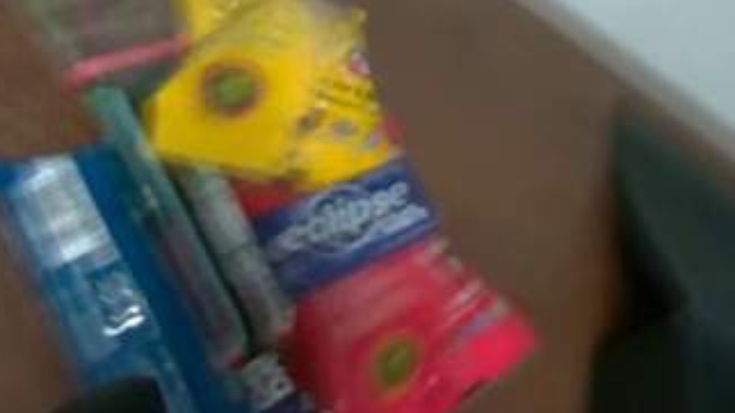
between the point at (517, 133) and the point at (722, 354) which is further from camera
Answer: the point at (517, 133)
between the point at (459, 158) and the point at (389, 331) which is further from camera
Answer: the point at (459, 158)
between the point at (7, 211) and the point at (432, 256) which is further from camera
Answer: the point at (432, 256)
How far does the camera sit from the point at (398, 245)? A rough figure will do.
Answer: 344 mm
